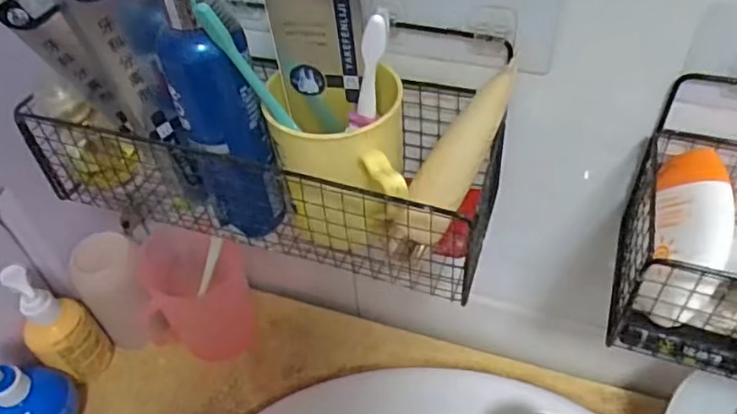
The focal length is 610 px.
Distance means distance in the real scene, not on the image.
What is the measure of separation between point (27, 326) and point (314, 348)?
0.247 meters

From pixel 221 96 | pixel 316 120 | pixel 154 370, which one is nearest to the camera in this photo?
pixel 221 96

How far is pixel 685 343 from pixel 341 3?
0.840 ft

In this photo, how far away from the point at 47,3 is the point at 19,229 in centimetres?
25.4

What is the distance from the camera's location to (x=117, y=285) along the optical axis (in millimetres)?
552

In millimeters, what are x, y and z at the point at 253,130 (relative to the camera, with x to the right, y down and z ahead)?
(-68, -46, 362)

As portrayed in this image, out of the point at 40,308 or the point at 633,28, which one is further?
the point at 40,308

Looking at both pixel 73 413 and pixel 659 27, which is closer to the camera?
pixel 659 27

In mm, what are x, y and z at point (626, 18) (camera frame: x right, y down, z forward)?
(136, -100, 321)

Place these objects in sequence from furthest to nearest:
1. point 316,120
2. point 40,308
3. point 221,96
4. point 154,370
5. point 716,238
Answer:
point 154,370 > point 40,308 > point 316,120 > point 221,96 > point 716,238

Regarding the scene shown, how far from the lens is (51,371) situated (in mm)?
523

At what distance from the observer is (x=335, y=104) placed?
1.253 feet

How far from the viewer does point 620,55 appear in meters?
0.335

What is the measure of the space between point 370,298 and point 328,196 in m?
0.283

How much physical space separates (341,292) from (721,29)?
40.2 centimetres

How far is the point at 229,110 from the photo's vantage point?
1.157 feet

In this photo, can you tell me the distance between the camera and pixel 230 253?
1.791ft

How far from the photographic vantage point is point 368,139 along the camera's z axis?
34.5cm

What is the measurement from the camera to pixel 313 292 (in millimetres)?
598

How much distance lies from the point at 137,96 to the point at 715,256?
32.8cm

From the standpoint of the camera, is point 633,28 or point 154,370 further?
point 154,370

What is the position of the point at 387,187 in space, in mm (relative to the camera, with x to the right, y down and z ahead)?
(10, -11, 328)

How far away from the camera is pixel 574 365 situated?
1.795 feet
